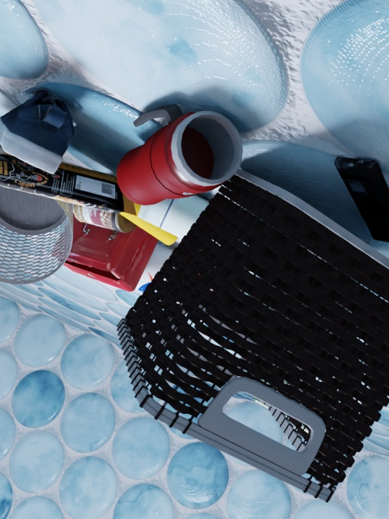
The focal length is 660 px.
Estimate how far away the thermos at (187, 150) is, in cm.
76.5
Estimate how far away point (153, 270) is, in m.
1.191
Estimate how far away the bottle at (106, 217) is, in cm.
110.6
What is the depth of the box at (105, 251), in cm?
116.9
